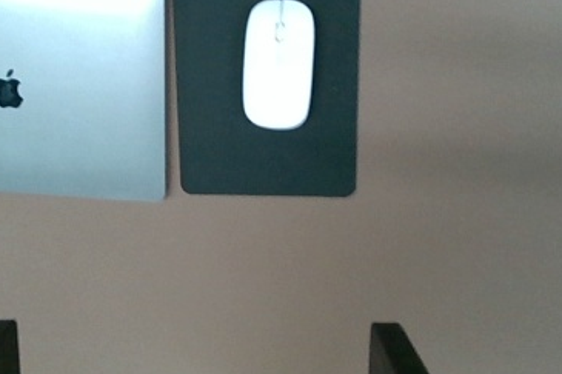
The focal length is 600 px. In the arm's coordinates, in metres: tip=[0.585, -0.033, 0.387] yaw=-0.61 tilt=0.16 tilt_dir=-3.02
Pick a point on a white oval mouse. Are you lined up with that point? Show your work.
White oval mouse: pixel (279, 46)
Going straight down, the gripper lands at: (270, 112)
Offset right in the picture ≈ 0.008 m
Offset up in the picture ≈ 0.059 m
Picture right, in the arm's axes = (cos(yaw), sin(yaw)) = (cos(-0.61), sin(-0.61)) = (0.820, -0.573)
Picture up, in the arm's axes = (-sin(yaw), cos(yaw)) = (0.573, 0.820)
Move = offset right × picture right + offset up × picture up = 0.008 × (0.820, -0.573) + 0.059 × (0.573, 0.820) = (0.040, 0.044) m
Goal = tip + move = (0.585, -0.033) + (0.040, 0.044) = (0.625, 0.011) m
Distance to move = √(0.040² + 0.044²) = 0.059 m
Lined up (within 0.02 m)? 0.059 ≥ 0.02, so no
